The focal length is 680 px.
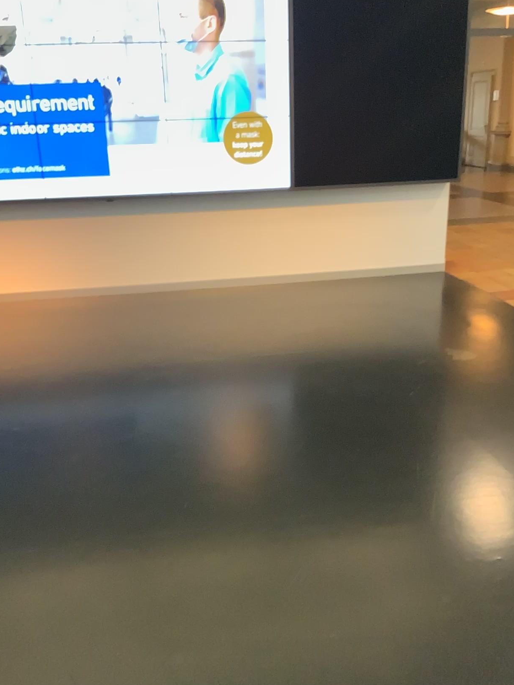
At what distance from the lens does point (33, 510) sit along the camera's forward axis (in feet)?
9.06

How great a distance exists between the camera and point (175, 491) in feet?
9.41

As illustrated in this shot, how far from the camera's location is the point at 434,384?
12.8 ft

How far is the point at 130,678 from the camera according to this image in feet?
6.34

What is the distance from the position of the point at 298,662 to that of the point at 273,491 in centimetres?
93

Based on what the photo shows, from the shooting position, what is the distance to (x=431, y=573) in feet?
7.62

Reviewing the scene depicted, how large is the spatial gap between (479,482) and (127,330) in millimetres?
2901

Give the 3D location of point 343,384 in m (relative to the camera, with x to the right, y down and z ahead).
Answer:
(0.50, 0.24, 3.94)

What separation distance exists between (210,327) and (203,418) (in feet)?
4.95

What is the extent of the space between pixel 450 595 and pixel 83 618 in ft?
3.89

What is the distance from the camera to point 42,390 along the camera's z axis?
13.1 feet

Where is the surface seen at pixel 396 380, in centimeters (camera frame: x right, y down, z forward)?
(82, 23, 397)

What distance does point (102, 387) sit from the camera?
3997mm

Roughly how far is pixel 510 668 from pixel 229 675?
798 millimetres

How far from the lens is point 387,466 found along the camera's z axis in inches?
119

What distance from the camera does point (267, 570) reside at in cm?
236

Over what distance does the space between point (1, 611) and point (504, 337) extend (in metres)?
3.66

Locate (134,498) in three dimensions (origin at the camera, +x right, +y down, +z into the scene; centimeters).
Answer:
(-51, 65, 283)
